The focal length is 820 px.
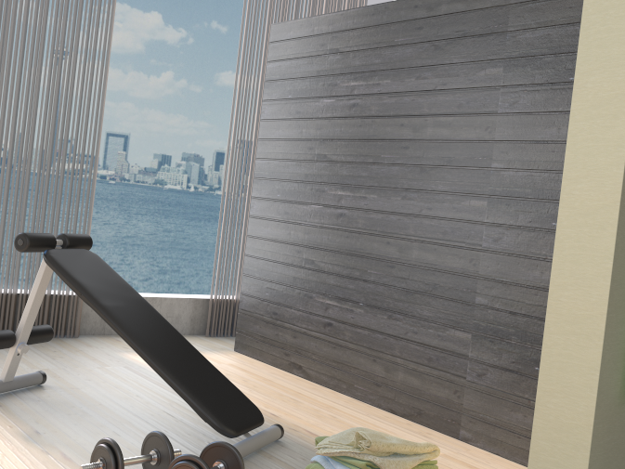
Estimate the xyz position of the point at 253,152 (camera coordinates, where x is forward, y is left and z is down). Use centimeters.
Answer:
(588, 42, -58)

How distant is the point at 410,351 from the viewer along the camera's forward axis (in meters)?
4.11

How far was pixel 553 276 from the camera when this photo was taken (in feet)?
7.95

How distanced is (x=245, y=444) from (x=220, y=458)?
42 centimetres

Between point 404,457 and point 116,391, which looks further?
point 116,391

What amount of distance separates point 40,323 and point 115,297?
1.82 metres

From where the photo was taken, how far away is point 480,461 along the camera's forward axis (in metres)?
3.52

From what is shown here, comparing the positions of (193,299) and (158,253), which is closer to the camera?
(193,299)

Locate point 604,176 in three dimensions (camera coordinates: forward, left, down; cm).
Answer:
(231, -82, -16)

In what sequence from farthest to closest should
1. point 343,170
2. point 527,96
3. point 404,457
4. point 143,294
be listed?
point 143,294 > point 343,170 > point 527,96 > point 404,457

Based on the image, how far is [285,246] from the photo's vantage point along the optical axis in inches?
198

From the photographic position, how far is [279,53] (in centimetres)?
523

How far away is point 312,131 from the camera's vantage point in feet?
16.0

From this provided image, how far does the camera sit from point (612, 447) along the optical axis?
92.7 inches

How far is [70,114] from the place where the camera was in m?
5.07

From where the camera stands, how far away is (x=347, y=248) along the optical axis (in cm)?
455

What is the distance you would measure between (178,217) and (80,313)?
29.3 m

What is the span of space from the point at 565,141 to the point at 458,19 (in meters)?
0.92

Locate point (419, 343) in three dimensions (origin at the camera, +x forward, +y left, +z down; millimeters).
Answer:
(4064, -526, 535)

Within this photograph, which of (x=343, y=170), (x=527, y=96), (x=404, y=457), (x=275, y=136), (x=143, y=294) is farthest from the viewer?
(x=143, y=294)

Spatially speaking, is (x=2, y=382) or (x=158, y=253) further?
(x=158, y=253)

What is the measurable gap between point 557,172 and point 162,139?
31.5 meters

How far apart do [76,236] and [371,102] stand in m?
1.74
